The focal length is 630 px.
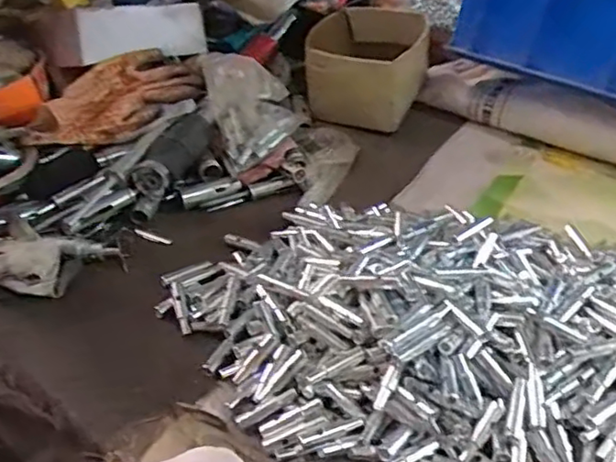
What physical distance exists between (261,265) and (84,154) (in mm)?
248

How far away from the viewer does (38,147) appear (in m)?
0.663

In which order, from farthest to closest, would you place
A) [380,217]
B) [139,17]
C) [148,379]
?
[139,17] → [380,217] → [148,379]

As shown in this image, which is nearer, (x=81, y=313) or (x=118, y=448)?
(x=118, y=448)

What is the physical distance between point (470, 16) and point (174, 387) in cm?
54.4

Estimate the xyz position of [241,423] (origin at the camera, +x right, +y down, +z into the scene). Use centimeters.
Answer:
(-5.1, 14.7, 48.2)

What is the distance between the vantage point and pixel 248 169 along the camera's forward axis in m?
0.715

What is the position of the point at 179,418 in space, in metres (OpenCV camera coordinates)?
(-0.100, 0.145, 0.491)

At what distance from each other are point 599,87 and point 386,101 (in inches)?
9.56

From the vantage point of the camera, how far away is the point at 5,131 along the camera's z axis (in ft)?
2.130

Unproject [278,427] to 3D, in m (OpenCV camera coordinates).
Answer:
(-0.022, 0.148, 0.475)

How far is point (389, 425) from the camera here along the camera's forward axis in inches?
19.02

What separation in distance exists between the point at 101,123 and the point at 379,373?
415mm

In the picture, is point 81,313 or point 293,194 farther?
point 293,194

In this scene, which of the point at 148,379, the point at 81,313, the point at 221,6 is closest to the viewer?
the point at 148,379

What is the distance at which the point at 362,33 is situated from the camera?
91.5 centimetres

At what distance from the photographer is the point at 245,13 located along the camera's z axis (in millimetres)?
815

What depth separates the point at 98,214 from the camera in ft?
2.145

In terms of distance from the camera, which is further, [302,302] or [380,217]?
[380,217]

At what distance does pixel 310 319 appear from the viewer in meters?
0.525

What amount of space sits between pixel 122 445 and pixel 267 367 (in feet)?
0.404

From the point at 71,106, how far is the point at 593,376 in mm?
564

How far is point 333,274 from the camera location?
0.553 m
